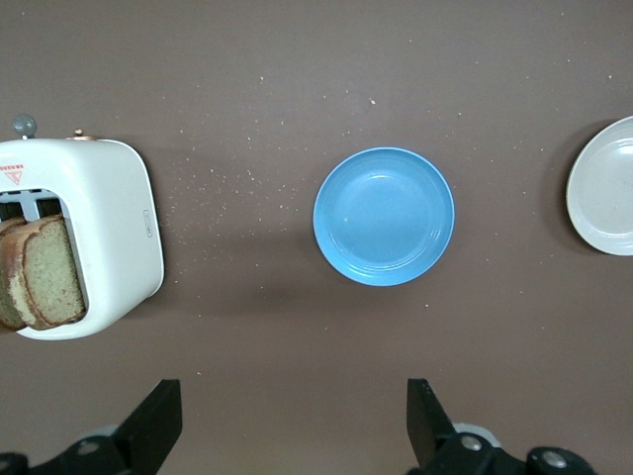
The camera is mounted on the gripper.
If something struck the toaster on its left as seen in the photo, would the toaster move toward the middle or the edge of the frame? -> the middle
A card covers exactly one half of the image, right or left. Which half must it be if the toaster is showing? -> right
